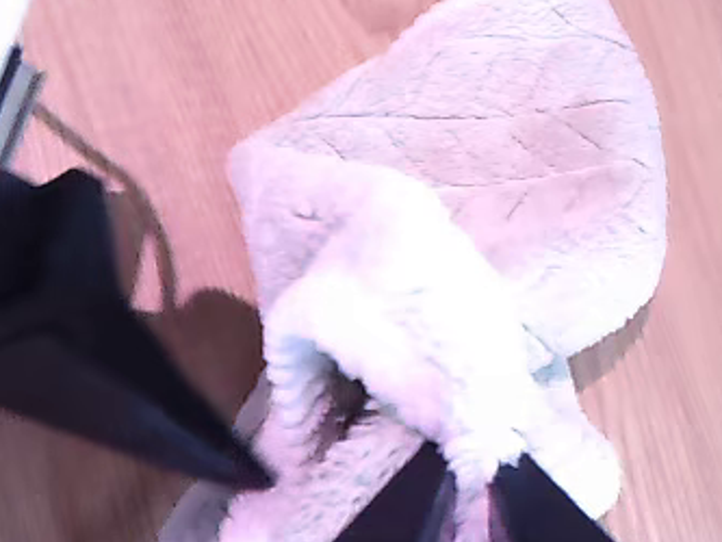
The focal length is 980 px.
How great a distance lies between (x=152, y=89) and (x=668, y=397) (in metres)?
0.18

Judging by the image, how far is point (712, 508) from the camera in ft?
0.96

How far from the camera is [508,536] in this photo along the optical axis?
10.1 centimetres

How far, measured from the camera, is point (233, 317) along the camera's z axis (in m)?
0.28

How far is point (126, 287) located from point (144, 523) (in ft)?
0.21

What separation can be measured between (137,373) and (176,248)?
0.272 feet

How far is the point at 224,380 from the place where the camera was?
275 millimetres

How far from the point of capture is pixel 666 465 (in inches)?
11.61

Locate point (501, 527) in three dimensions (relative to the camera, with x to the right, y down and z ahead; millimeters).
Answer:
(15, 28, 105)

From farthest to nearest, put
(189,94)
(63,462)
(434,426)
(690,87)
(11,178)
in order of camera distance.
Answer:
(690,87) → (189,94) → (63,462) → (11,178) → (434,426)

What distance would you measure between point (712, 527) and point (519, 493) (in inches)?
8.29

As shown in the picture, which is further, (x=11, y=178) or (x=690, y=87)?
(x=690, y=87)

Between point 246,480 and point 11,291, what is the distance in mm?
66

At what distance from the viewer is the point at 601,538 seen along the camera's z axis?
98 mm

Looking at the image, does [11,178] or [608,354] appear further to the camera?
[608,354]

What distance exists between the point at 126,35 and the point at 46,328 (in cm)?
13.7

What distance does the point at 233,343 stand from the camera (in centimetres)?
27.8

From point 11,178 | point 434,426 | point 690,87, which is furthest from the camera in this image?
point 690,87

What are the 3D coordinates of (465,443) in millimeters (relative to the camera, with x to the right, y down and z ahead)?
(13, 21, 119)

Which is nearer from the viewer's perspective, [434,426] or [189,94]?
[434,426]

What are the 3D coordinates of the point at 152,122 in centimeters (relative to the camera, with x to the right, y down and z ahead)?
(-6.0, -4.3, 29.1)

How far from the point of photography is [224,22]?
0.30m

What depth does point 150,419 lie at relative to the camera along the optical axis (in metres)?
0.21
